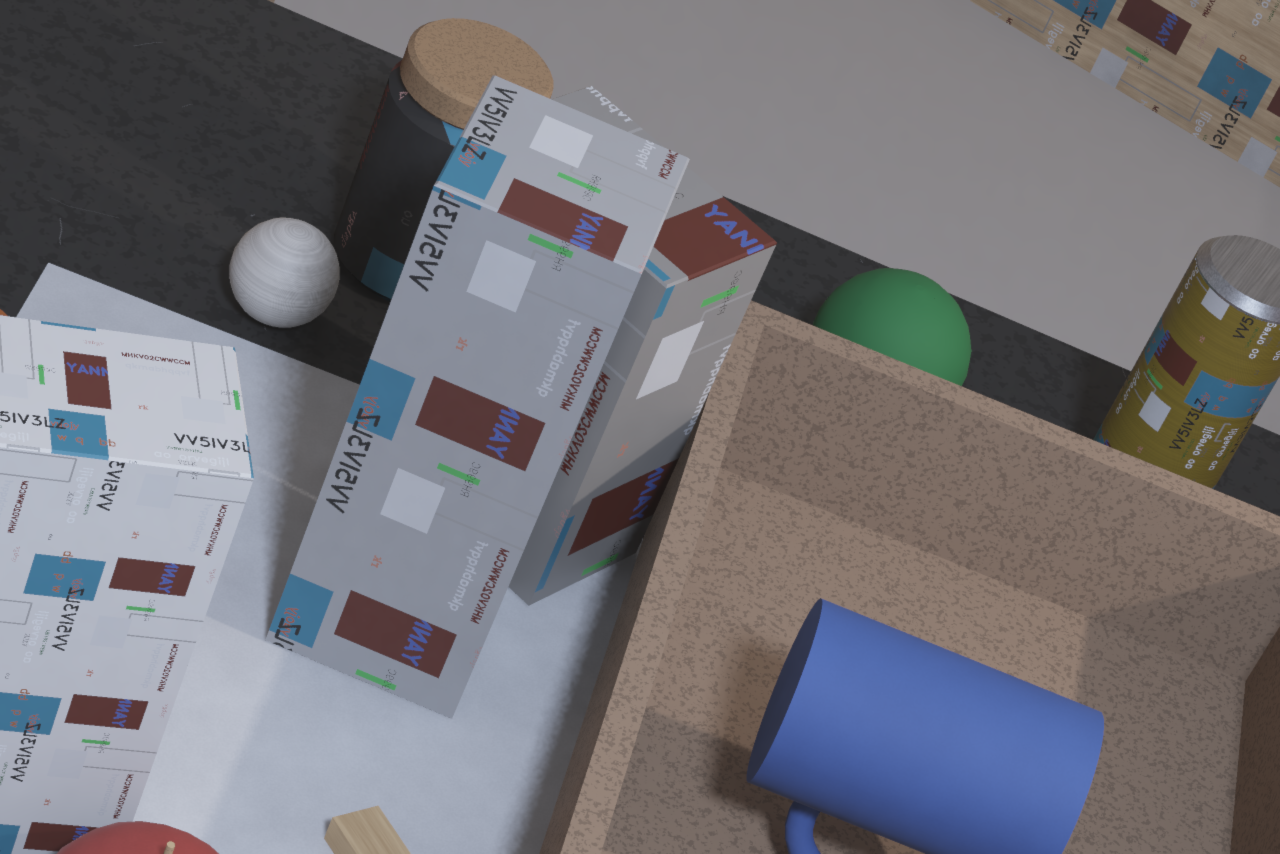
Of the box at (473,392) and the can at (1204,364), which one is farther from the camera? can
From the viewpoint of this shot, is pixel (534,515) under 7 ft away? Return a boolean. true
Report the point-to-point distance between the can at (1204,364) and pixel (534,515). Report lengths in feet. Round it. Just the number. 1
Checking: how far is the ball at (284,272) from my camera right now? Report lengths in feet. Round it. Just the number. 4
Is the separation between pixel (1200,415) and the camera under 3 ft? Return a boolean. false
